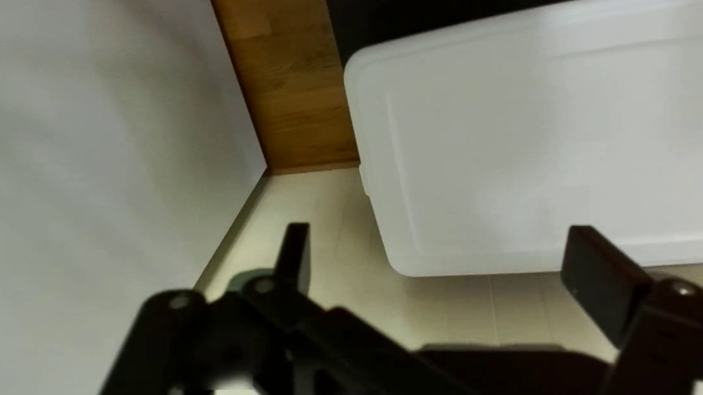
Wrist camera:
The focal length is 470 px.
deeper object, pixel [284, 322] vs pixel [565, 99] = pixel [565, 99]
deeper object, pixel [200, 29] vs pixel [151, 145] = pixel [200, 29]
deeper object, pixel [142, 41] vs pixel [267, 208] = pixel [267, 208]
depth of pixel [319, 370] (inches) = 3.7
3D dist pixel [267, 208] to pixel [284, 322] (inches) = 47.9
